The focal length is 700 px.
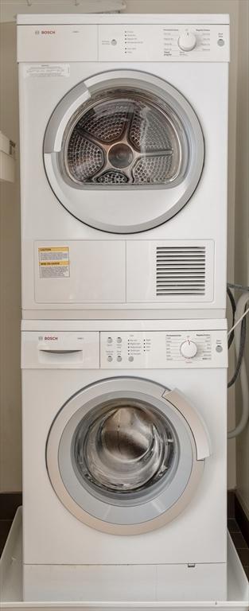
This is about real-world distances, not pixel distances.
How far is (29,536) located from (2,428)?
76 centimetres

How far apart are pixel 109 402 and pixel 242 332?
53cm

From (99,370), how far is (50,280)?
0.29 metres

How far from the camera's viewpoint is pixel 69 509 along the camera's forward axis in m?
1.97

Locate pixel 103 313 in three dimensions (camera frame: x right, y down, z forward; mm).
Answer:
(-59, 21, 1970)

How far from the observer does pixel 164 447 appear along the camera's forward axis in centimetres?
205

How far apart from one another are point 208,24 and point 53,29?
1.40 feet

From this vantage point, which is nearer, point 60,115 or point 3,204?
point 60,115

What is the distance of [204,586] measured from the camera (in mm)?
1998

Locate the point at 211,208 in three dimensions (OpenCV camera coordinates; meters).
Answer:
(0.24, -0.27, 1.95)

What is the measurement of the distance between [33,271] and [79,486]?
621 mm

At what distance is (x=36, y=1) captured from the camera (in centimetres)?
242

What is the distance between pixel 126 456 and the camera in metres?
2.10

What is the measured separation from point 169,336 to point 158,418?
0.86 feet

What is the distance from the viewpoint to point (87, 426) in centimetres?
203

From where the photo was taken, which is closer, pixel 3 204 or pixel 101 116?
pixel 101 116

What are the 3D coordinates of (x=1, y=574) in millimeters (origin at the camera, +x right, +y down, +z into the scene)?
(-368, 804, 2074)

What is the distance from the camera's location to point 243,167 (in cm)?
250

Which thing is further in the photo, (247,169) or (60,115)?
(247,169)

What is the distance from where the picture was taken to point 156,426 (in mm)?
2070

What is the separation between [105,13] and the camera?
2.53 metres
